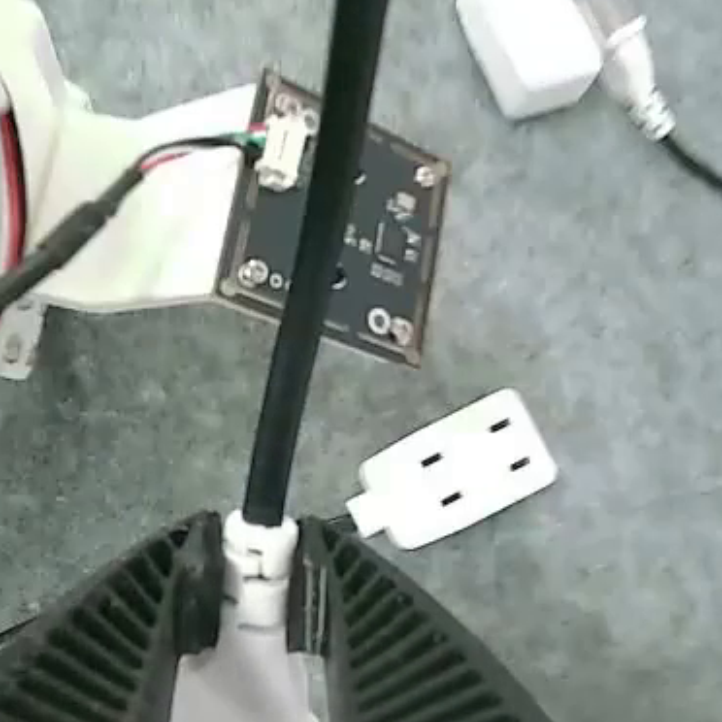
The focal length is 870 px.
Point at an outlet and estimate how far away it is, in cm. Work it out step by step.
Pixel: (459, 470)
Edges: (356, 523), (539, 429)
Apparent size = √((539 - 356)² + (523 - 429)²) = 206 px
True size ≈ 5.9 cm
Depth = focal length × true size / apparent size = 870 × 5.9 / 206 = 24.9 cm
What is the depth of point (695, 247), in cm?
30.2
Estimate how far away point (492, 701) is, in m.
0.094
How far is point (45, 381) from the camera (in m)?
0.246
